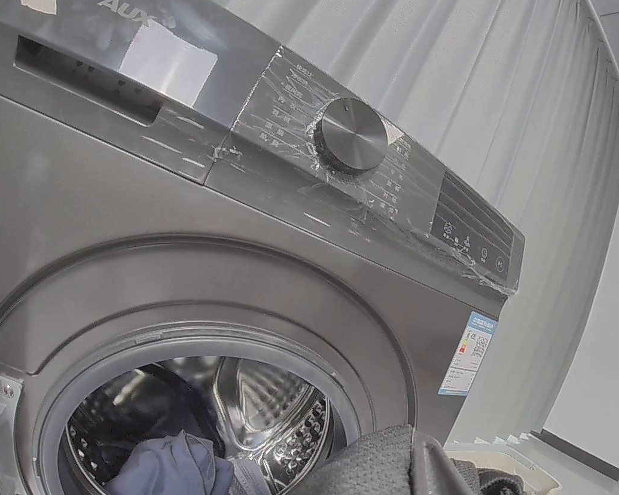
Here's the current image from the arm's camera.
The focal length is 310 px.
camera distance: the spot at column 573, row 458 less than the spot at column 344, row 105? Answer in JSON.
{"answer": false}
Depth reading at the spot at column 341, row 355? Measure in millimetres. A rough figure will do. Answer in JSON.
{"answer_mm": 287}
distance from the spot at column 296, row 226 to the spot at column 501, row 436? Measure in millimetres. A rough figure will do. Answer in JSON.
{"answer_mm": 2071}
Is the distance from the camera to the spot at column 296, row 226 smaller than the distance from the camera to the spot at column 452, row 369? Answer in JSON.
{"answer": true}
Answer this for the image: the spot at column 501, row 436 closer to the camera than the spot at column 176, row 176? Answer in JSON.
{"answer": false}
